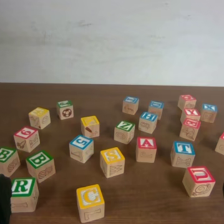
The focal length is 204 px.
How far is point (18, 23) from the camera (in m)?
0.53
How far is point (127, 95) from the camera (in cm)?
56.6
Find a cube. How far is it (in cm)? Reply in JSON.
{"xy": [146, 149], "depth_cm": 33.0}
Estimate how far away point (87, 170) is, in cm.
32.5
